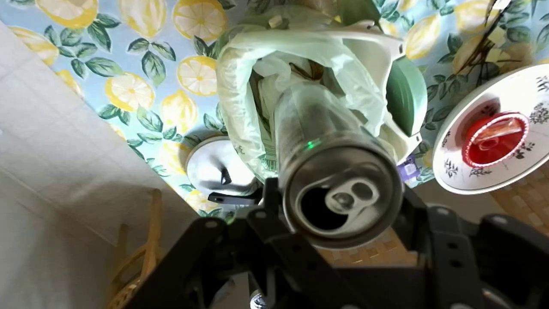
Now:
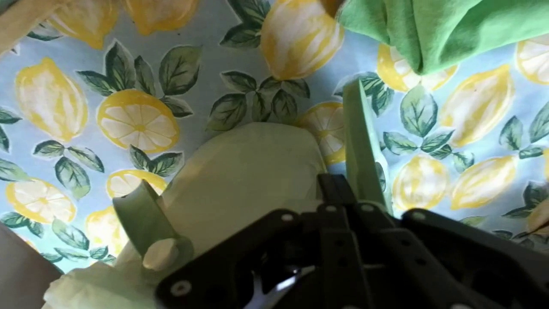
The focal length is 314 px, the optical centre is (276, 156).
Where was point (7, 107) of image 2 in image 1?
[112, 14]
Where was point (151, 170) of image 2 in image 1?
[208, 54]
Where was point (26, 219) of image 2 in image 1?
[118, 110]
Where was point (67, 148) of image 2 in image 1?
[151, 43]
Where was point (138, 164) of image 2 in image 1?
[199, 50]
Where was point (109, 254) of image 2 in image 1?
[177, 133]
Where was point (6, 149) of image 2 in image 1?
[108, 49]
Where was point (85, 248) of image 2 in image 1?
[160, 130]
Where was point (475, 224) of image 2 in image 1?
[422, 71]
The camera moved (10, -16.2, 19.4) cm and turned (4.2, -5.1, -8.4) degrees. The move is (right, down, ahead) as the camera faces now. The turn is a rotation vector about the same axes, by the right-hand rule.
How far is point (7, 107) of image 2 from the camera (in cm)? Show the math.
Same point in image 1: (112, 14)
Lens distortion: small
Corrected for the turn = (112, 14) rotated by (-4.2, 5.1, 8.4) degrees = (169, 27)
Shift in x = 169 - 7 = 162 px
Pixels from centre = 169 - 276 = -107 px
Depth = (focal length · move right - pixels from centre · move ahead) / shift = (314 · 10 - (-107) · 19.4) / 162 = (3140 - (-2075.8)) / 162 = 5215.8 / 162 = 32.2 cm
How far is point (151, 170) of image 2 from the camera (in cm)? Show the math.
Same point in image 1: (208, 54)
Lens distortion: small
Corrected for the turn = (208, 54) rotated by (-4.2, 5.1, 8.4) degrees = (251, 74)
Shift in x = 251 - 151 = 100 px
Pixels from centre = 251 - 276 = -25 px
Depth = (focal length · move right - pixels from centre · move ahead) / shift = (314 · 10 - (-25) · 19.4) / 100 = (3140 - (-485)) / 100 = 3625 / 100 = 36.2 cm
